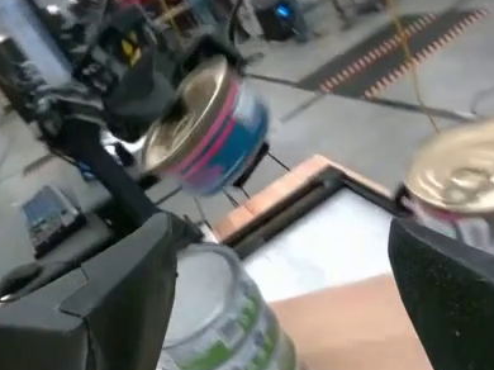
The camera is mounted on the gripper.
Input: How much distance separates the camera from the gold-lidded tin @ (492, 171)? A rough figure will do. Tell me briefly.
Output: Close to 218 mm.
Input: Tell me the sideways distance I'd have to cover to line up with the gold-lidded tin @ (492, 171). A rough figure will do. Answer in a sentence.
Output: My estimate is 119 mm right.
